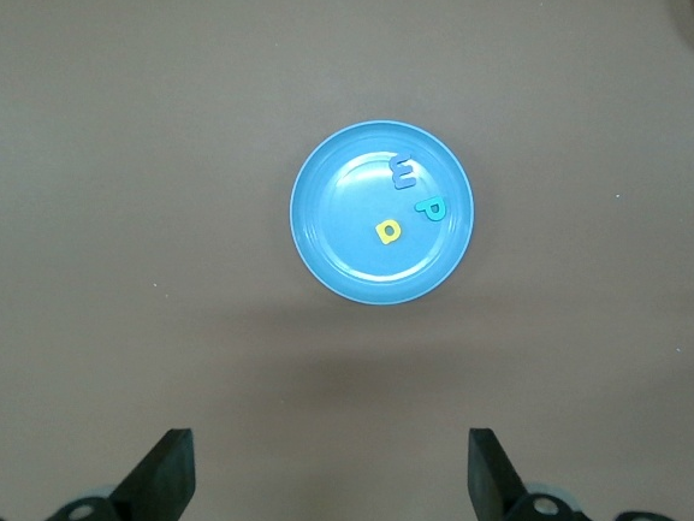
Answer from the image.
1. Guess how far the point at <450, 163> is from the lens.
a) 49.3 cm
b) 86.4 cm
a
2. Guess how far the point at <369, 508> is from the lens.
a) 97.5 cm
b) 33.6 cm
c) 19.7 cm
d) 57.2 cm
d
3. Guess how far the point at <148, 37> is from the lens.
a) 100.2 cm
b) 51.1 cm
b
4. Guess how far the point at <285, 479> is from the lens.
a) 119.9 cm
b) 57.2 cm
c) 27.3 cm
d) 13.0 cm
b
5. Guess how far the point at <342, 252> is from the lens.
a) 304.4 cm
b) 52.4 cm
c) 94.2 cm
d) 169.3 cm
b
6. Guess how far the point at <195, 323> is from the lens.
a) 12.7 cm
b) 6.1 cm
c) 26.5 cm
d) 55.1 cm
d
